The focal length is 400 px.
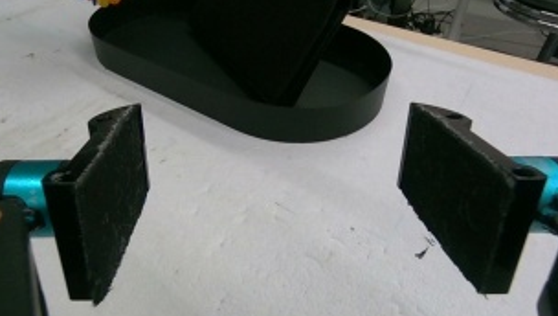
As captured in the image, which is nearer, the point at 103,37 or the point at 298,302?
the point at 298,302

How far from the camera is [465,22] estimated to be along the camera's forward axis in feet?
6.85

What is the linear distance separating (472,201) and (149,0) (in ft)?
1.41

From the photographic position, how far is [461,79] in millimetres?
364

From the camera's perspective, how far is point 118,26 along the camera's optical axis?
413 millimetres

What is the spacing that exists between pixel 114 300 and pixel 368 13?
1.76m

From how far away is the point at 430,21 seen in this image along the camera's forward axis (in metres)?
1.97

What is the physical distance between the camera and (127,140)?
3.84 inches

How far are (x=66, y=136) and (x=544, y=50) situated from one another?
44.23 inches

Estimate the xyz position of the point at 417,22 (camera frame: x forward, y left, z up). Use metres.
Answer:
(1.986, -0.666, 0.654)

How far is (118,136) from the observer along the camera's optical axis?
0.09 m

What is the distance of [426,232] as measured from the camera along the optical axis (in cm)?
23.1

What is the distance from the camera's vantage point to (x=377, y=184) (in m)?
0.26

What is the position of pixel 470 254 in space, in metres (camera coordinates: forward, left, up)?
(0.088, -0.040, -0.020)

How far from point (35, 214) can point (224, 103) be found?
214 millimetres

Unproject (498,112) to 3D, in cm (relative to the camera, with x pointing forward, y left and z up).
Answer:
(32.7, -17.0, 3.5)

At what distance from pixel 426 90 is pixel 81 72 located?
1.000 ft

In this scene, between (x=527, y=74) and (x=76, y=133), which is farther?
(x=527, y=74)

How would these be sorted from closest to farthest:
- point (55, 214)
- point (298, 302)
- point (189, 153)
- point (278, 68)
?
point (55, 214)
point (298, 302)
point (189, 153)
point (278, 68)

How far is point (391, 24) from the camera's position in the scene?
5.790 feet

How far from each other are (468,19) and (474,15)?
7.1 centimetres

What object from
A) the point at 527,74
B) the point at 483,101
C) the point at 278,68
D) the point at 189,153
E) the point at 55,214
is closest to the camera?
the point at 55,214

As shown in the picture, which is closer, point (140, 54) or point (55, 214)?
point (55, 214)
